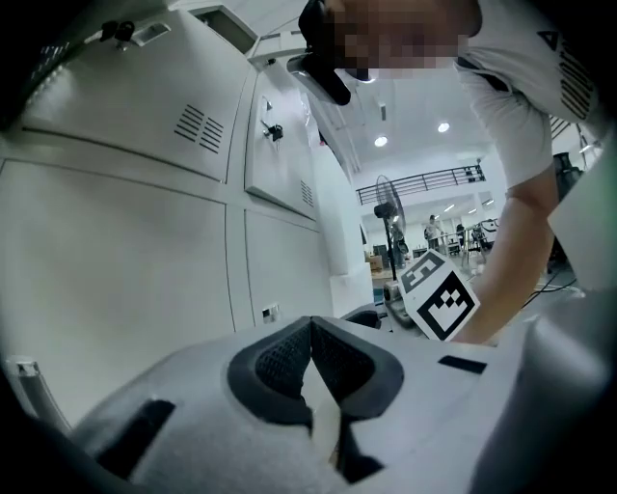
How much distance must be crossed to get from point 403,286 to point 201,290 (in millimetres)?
226

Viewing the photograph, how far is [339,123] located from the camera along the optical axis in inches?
150.59

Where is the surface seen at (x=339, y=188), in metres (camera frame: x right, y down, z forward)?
(0.115, -0.215, 0.519)

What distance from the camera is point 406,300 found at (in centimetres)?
12.7

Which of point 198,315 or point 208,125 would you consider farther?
point 208,125

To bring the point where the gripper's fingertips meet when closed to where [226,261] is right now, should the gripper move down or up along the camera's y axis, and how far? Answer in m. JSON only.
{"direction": "up", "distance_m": 0.033}

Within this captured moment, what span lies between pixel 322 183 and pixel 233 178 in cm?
36.6

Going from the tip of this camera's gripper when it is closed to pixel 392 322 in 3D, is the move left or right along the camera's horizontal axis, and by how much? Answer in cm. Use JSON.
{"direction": "right", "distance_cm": 9.1}

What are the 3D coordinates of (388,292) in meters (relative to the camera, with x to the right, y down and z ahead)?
(0.104, 0.063, 0.174)

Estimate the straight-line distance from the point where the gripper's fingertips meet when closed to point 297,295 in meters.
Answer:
0.183

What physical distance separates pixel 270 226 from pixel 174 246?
0.151 metres

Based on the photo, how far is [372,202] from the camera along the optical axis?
6016mm

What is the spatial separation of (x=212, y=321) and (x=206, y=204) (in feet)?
0.443

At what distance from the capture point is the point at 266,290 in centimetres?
21.3

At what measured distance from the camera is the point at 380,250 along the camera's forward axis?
4788mm

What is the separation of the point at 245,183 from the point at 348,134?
5.834 metres

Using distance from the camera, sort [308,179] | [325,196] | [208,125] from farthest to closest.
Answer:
[325,196], [308,179], [208,125]

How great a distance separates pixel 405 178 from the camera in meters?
5.241

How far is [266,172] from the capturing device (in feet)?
0.769

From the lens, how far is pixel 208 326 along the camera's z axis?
128mm

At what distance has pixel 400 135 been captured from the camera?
431.3 cm

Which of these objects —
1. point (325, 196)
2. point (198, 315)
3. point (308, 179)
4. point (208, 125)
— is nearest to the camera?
point (198, 315)

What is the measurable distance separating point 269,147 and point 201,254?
0.241m

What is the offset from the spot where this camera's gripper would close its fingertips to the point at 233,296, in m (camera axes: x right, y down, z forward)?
(-0.102, 0.010, 0.053)

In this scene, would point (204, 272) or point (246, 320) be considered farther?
point (246, 320)

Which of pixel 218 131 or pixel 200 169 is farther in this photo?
pixel 218 131

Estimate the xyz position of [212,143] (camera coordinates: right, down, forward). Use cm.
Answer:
(-13.2, -14.0, 15.2)
